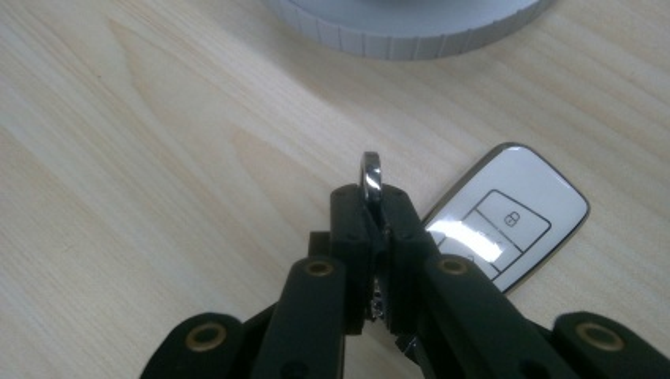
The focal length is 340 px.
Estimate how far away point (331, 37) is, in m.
0.146
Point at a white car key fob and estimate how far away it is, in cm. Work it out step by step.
Pixel: (512, 210)
Opposite edges: (464, 176), (546, 258)
Size in pixels = sqrt((546 - 464)**2 + (258 - 176)**2) = 116 px
Real size ~ 4.4 cm
Depth = focal length * real size / size in pixels = 340 * 4.4 / 116 = 12.9 cm
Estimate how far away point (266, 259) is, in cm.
14.1
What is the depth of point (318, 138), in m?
0.148
